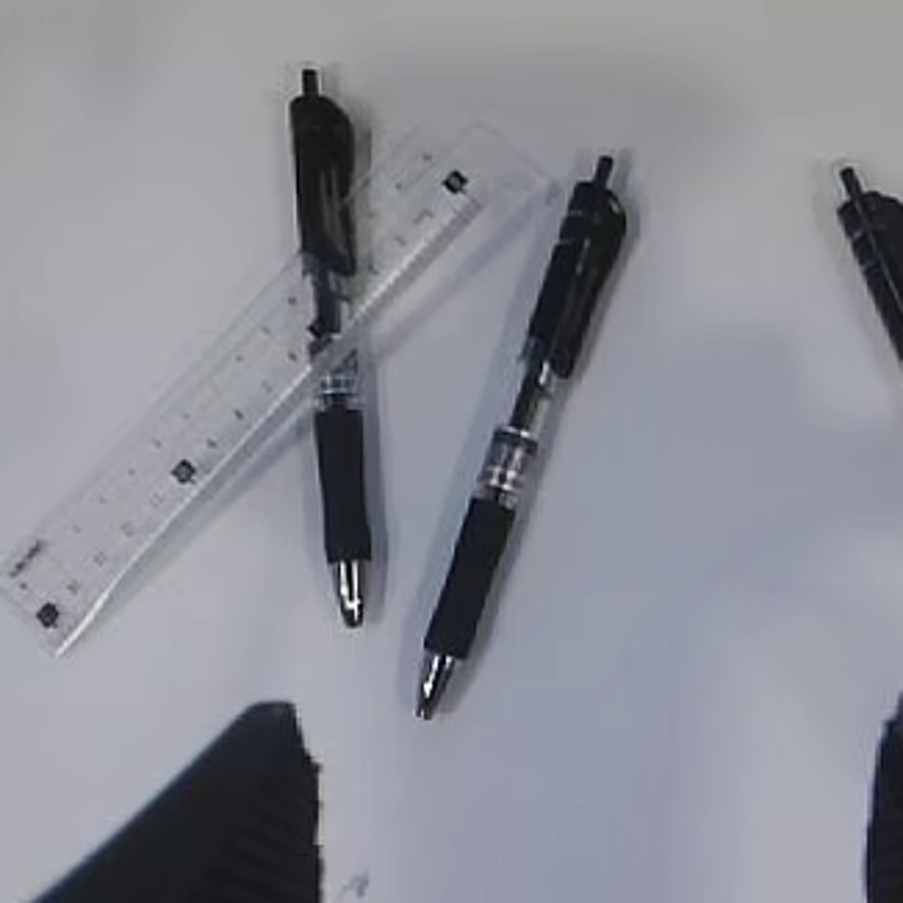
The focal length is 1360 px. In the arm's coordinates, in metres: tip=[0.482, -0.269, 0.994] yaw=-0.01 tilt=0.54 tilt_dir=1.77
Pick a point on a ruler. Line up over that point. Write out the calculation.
Ruler: at (211, 427)
Spot straight below the gripper: (674, 641)
Gap right in the image ≈ -0.117 m
Gap up in the image ≈ 0.054 m
Image right, in the arm's axes = (cos(yaw), sin(yaw)) = (cos(-0.01), sin(-0.01)) = (1.000, -0.010)
Image up, in the arm's axes = (-sin(yaw), cos(yaw)) = (0.010, 1.000)
Move = gap right × image right + gap up × image up = -0.117 × (1.000, -0.010) + 0.054 × (0.010, 1.000) = (-0.116, 0.055) m
New position = tip + move = (0.482, -0.269) + (-0.116, 0.055) = (0.366, -0.214) m
Distance to move = √((-0.116)² + 0.055²) = 0.128 m
Lined up already (within 0.02 m)? 0.128 ≥ 0.02, so no
